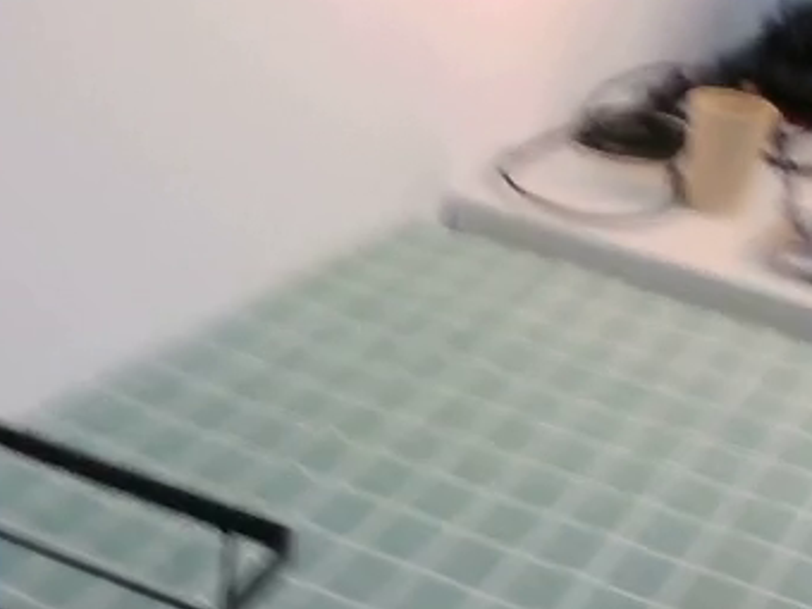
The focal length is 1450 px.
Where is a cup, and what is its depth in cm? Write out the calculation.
Pixel: (731, 122)
Edges: (685, 147), (761, 156)
Size in pixels = √((761 - 685)² + (156 - 147)²) = 77 px
Real size ≈ 7.0 cm
Depth = focal length × real size / size in pixels = 1450 × 7.0 / 77 = 131.8 cm
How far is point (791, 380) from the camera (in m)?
1.076
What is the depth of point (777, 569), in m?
0.831
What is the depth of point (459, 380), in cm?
100.7
